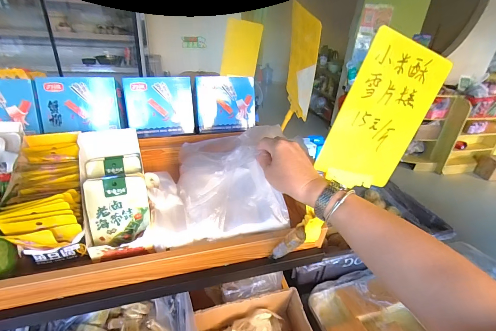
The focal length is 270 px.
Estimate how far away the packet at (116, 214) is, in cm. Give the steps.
Endpoints: (116, 176), (116, 245)
Physical size ≈ 11.7 cm
Apparent size = 245 − 176 = 69 px
Distance = focal length × physical size ÷ apparent size = 270 × 11.7 ÷ 69 = 45.8 cm
